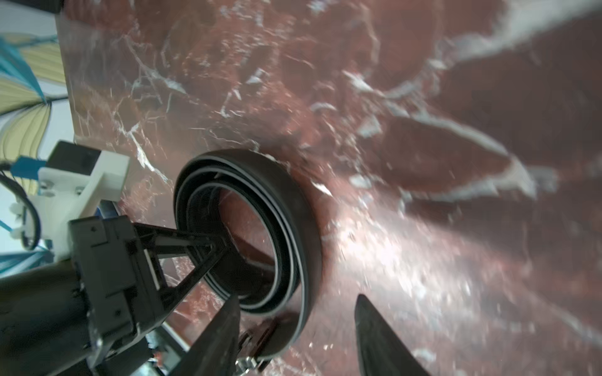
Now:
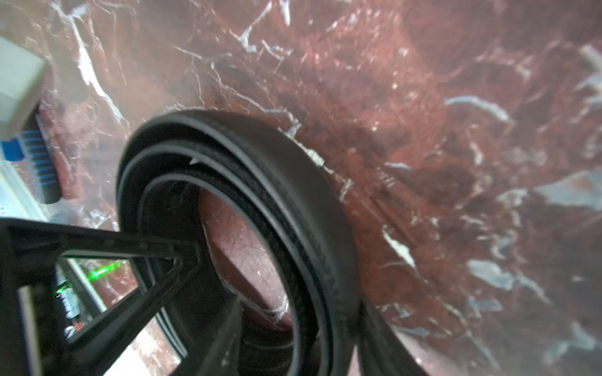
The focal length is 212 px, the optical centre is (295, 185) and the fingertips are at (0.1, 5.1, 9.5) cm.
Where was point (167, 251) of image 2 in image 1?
[205, 240]
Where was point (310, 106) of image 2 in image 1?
[260, 133]
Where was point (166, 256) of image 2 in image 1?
[205, 243]
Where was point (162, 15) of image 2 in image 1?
[181, 115]
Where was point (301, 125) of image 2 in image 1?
[259, 144]
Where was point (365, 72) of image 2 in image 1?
[277, 109]
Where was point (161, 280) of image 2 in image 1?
[205, 257]
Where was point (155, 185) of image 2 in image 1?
[193, 196]
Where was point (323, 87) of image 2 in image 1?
[263, 122]
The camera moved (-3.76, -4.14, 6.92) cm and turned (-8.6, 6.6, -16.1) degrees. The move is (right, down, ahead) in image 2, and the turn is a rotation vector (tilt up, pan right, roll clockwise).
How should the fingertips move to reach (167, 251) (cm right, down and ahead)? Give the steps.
In image 1: (205, 240)
Lens distortion: small
Without the rotation = (205, 240) rotated by (8.6, -6.6, 16.1) degrees = (169, 178)
Disparity in y = 178 - 251 = -73 px
Pixels from centre = 178 - 185 = -7 px
Depth = (focal length · move down - pixels from centre · move ahead) / disparity = (212 · (-4.14) - (-7) · 6.92) / (-73) = (-877.68 - (-48.44)) / (-73) = -829.24 / (-73) = 11.4 cm
Right of the camera ≈ -6.9 cm
Down from the camera ≈ 3.3 cm
From the fingertips = (right, down, depth) - fingertips = (-6.9, 3.3, 11.4) - (0.1, 5.1, 9.5) = (-7.0, -1.8, 1.9) cm
Between the fingers? no
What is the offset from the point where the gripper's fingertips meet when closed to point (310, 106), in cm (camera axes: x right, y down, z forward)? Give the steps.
In image 1: (260, 133)
Lens distortion: small
Without the rotation = (260, 133) rotated by (8.6, -6.6, 16.1) degrees = (254, 84)
Disparity in x = 254 - 310 = -56 px
Pixels from centre = 254 - 295 = -41 px
Depth = (focal length · move right - pixels from centre · move ahead) / disparity = (212 · (-3.76) - (-41) · 6.92) / (-56) = (-797.12 - (-283.72)) / (-56) = -513.4 / (-56) = 9.2 cm
Right of the camera ≈ 0.6 cm
Down from the camera ≈ -3.2 cm
From the fingertips = (right, down, depth) - fingertips = (0.6, -3.2, 9.2) - (0.1, 5.1, 9.5) = (0.5, -8.3, -0.3) cm
Between the fingers? no
